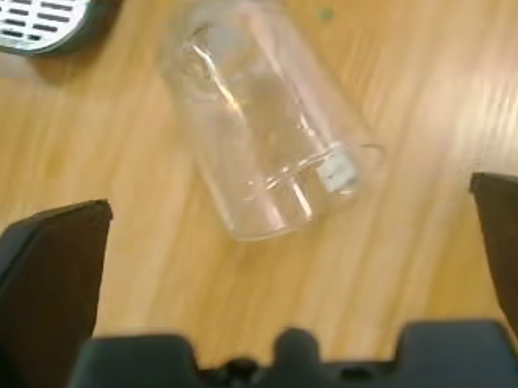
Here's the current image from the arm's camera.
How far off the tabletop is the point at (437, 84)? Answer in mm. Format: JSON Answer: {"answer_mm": 0}
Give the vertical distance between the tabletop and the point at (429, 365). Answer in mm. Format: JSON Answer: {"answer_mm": 160}
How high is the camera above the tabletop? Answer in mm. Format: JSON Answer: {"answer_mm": 217}
